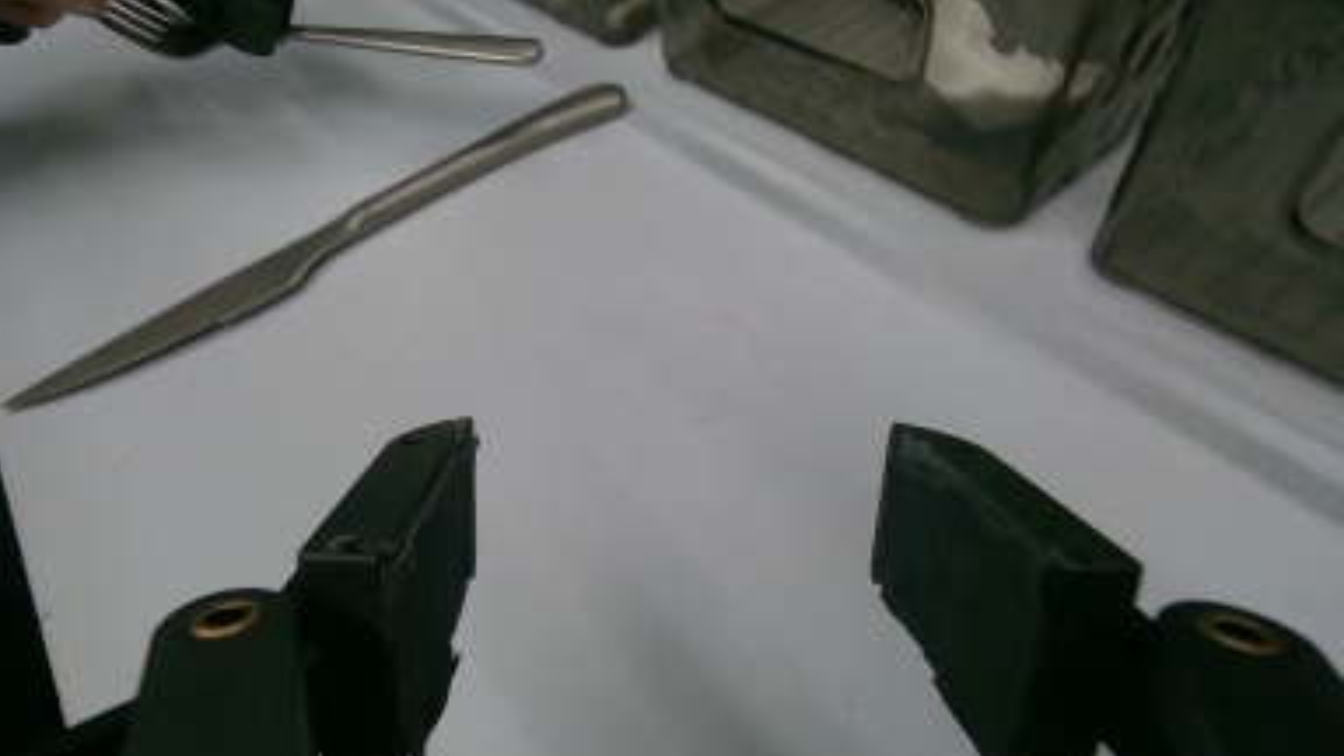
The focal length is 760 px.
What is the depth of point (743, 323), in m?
0.21
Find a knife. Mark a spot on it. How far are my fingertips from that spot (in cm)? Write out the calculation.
Where the fingertips would meet: pixel (661, 461), depth ≈ 11.2 cm
Knife: pixel (316, 243), depth ≈ 25.9 cm
Ahead = object depth - fingertip depth = 25.9 - 11.2 = 14.7 cm
Right of the fingertips ≈ -10.6 cm
Down from the fingertips ≈ -6.6 cm
Total distance = sqrt(ahead^2 + right^2 + down^2) = sqrt(14.7^2 + (-10.6)^2 + (-6.6)^2) = 19.3 cm
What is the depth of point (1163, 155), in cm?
16.8
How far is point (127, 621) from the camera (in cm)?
18.5
